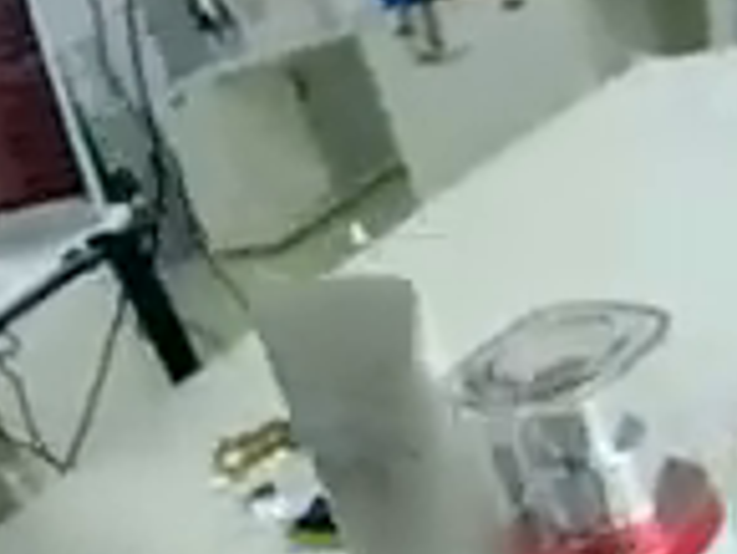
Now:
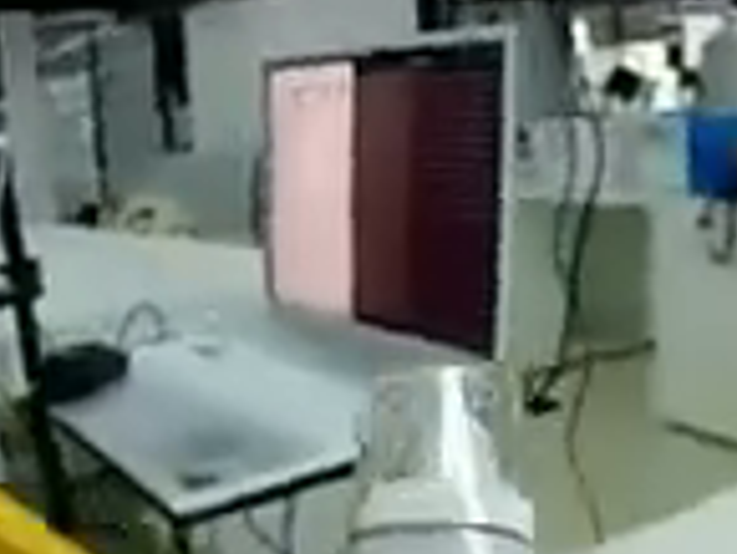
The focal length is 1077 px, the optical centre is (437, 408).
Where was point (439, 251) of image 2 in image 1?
[23, 120]
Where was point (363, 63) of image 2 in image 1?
out of view
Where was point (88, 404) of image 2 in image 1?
out of view
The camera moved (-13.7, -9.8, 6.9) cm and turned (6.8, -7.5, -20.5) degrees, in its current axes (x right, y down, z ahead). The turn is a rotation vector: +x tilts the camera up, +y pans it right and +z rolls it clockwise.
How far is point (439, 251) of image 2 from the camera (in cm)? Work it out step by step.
Same point in image 1: (23, 120)
Lens distortion: too large to triangulate
Depth by eye ≈ 76.2 cm
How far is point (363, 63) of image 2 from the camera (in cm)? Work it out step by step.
Same point in image 1: out of view, so can't triangulate
Depth by eye ≈ 80.9 cm
